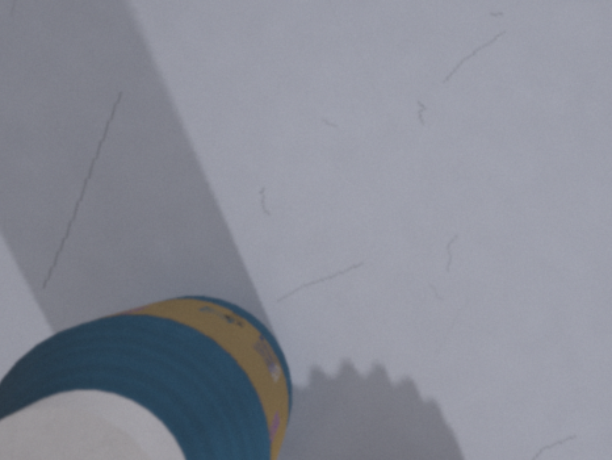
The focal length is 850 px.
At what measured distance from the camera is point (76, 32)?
206 millimetres

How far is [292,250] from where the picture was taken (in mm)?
203

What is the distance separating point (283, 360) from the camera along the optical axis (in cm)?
19.6

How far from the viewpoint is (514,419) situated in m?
0.20

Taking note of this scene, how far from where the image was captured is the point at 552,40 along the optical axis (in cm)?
20.1

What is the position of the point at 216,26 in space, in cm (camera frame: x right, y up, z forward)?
(-2.2, 4.9, 20.5)

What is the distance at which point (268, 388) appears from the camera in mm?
158

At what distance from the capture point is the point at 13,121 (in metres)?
0.21

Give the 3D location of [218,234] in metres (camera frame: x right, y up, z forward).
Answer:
(-0.021, -0.001, 0.204)

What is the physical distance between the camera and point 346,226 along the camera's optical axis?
202mm
